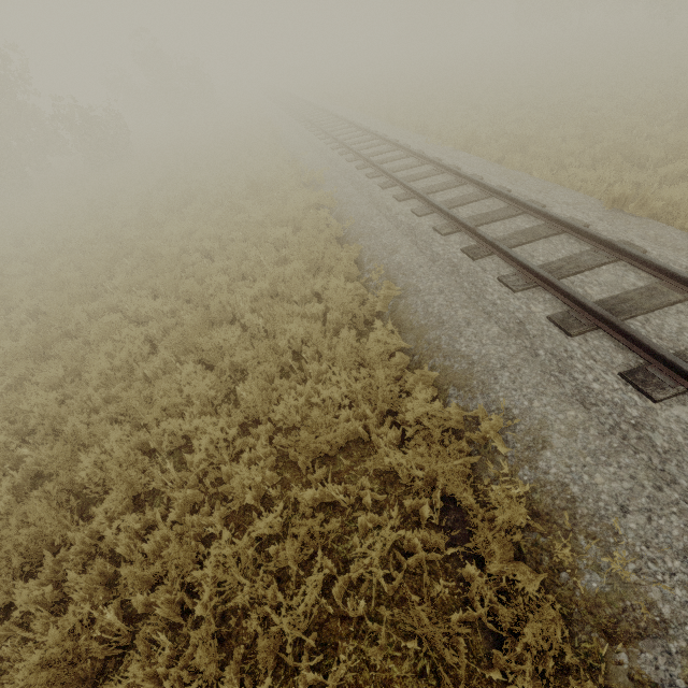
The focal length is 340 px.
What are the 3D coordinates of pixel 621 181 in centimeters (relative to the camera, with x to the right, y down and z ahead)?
(743, -435, 920)

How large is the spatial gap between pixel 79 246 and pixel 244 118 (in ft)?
76.8

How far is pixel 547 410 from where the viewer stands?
4133 mm

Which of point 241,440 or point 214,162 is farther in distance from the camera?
point 214,162

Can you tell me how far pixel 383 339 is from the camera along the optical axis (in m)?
5.65

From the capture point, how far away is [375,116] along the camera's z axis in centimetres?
2020

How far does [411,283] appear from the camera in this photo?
21.7ft

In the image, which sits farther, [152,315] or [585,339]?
[152,315]

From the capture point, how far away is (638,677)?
263cm

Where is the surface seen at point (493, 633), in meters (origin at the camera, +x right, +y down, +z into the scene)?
(1.38, 2.66, 3.15)

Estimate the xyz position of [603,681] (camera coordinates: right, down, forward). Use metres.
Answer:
(2.02, 2.62, 2.67)

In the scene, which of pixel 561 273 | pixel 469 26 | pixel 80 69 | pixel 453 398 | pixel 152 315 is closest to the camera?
pixel 453 398

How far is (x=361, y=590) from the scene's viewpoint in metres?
3.40

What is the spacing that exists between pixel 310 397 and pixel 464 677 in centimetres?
348

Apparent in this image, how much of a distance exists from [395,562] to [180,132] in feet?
111

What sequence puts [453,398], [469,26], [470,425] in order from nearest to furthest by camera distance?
[470,425] → [453,398] → [469,26]

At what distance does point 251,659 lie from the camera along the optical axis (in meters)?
3.28

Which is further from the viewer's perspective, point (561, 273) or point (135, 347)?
point (135, 347)

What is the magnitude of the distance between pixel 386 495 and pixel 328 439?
0.97 m

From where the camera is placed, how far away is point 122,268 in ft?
32.2

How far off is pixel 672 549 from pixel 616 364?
2082 millimetres

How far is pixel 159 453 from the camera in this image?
5.24 meters
